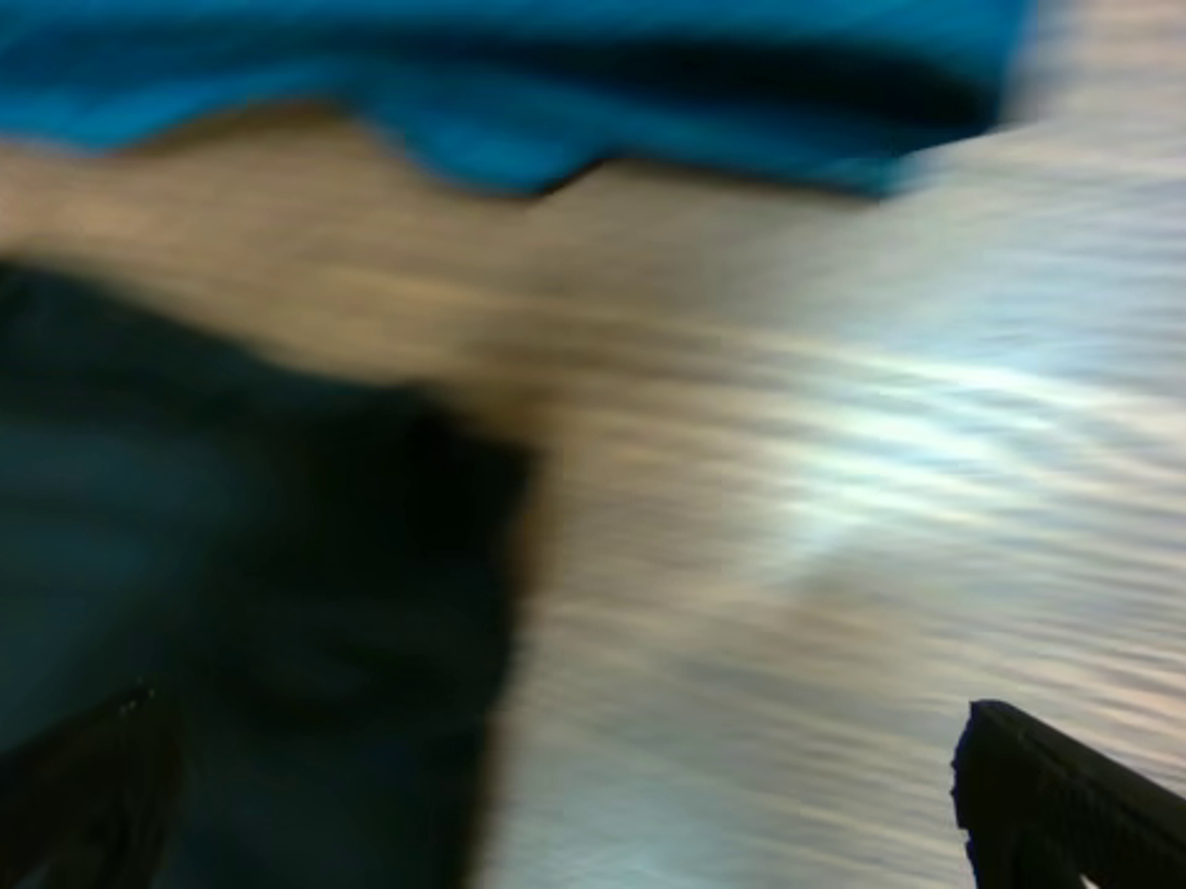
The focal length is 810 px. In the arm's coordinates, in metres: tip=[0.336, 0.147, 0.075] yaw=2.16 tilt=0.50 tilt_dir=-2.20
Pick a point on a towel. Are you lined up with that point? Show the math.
Towel: at (801, 90)
Going straight down, the gripper lands at: (634, 602)
Error right in the picture ≈ 0.031 m
Error up in the picture ≈ 0.093 m
Picture right, in the arm's axes = (cos(yaw), sin(yaw)) = (cos(2.16), sin(2.16)) = (-0.556, 0.831)
Picture up, in the arm's axes = (-sin(yaw), cos(yaw)) = (-0.831, -0.556)
Move = error right × picture right + error up × picture up = 0.031 × (-0.556, 0.831) + 0.093 × (-0.831, -0.556) = (-0.095, -0.026) m
New position = tip + move = (0.336, 0.147) + (-0.095, -0.026) = (0.241, 0.121) m
Length of the move = √((-0.095)² + (-0.026)²) = 0.098 m
Lined up (within 0.02 m)? 0.098 ≥ 0.02, so no
